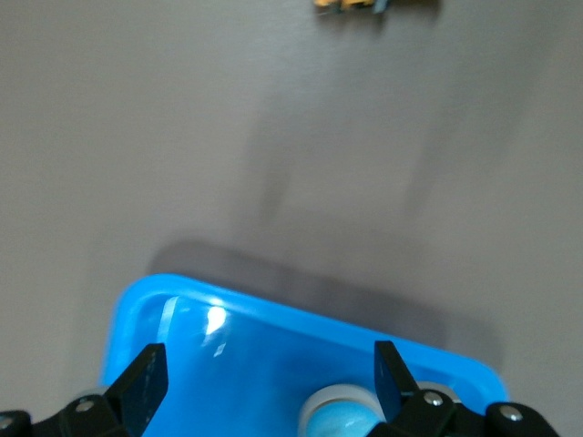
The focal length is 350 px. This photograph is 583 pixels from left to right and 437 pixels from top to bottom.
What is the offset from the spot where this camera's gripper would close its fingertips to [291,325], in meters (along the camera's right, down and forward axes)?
(0.009, 0.007, 0.057)

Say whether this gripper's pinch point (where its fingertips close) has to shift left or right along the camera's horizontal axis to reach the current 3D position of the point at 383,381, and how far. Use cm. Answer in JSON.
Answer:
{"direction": "right", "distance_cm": 4.5}

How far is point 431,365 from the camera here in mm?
223

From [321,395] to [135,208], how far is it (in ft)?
0.612

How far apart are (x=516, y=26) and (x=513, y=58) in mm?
18

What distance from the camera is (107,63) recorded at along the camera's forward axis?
0.228 meters

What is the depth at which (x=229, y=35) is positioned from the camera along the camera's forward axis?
0.221 m

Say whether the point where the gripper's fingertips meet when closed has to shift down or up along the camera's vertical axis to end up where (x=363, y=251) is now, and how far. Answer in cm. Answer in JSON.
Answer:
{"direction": "up", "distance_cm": 3.8}

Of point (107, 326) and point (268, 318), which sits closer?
point (268, 318)

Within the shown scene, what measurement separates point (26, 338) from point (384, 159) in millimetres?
296

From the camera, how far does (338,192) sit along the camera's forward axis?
9.30 inches

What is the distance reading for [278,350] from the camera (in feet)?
0.841

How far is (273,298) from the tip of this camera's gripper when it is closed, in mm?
88

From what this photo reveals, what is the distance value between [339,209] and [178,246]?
0.379 ft

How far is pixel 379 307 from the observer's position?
250mm

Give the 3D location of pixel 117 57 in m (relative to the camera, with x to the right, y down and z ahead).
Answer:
(-0.115, -0.106, 0.227)

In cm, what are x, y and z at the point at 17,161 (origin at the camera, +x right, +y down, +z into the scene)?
(-19.2, -4.1, 24.3)

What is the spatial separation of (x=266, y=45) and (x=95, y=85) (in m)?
0.117

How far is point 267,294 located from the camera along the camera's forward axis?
9.91 inches

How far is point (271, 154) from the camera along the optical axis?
234mm

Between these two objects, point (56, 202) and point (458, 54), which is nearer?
point (458, 54)

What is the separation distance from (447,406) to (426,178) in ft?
0.527

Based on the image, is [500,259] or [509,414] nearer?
[509,414]

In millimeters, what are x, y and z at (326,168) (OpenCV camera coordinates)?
(22, -34, 234)

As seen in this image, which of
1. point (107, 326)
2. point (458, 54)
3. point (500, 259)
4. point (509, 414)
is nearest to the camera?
point (509, 414)

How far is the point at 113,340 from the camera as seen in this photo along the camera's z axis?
226 mm

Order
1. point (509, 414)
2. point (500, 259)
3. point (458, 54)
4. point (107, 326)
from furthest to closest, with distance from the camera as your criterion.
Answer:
1. point (107, 326)
2. point (500, 259)
3. point (458, 54)
4. point (509, 414)
